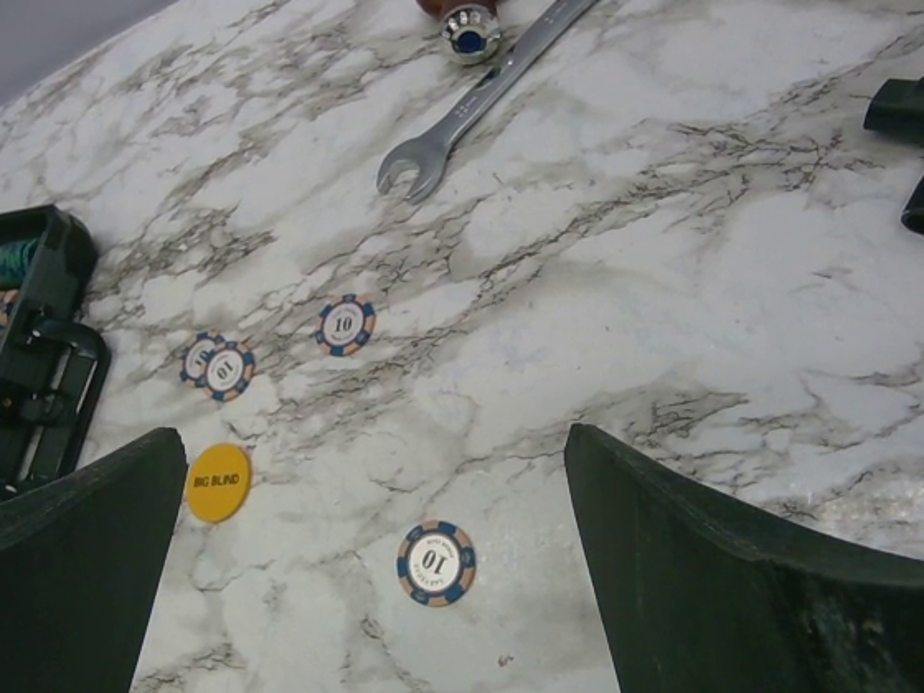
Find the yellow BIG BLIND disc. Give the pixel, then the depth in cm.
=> x=216, y=482, 39.1 cm
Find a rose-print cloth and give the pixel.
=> Not found.
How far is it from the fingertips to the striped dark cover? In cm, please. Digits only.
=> Not visible.
